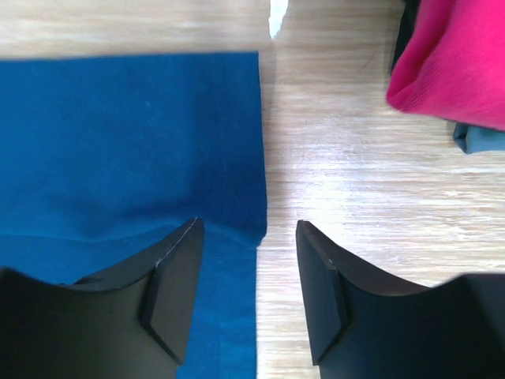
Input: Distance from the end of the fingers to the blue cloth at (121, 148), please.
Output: 9.8 cm
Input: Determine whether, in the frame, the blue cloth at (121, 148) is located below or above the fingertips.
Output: above
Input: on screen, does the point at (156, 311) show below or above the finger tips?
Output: below
